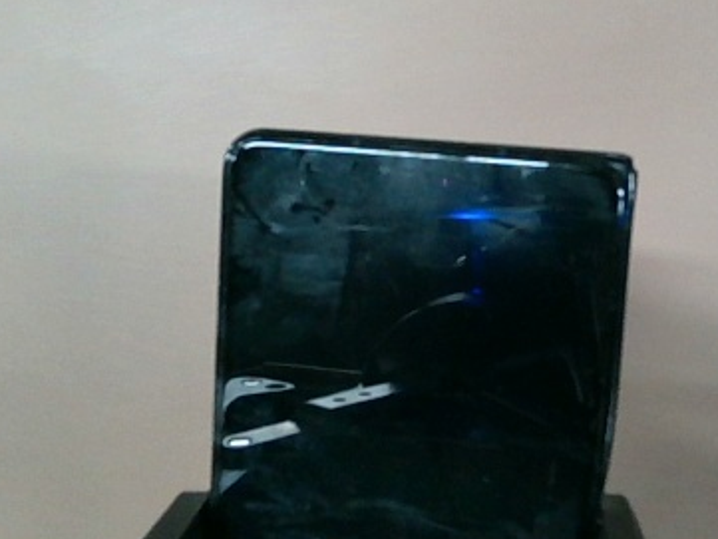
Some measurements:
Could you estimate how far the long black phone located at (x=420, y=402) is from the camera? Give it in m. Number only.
0.135

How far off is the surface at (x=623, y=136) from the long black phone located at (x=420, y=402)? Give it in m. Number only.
0.174

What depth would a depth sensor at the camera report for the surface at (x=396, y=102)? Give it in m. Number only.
0.276

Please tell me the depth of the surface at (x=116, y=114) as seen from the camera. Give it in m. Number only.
0.287

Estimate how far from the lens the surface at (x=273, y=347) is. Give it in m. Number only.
0.140

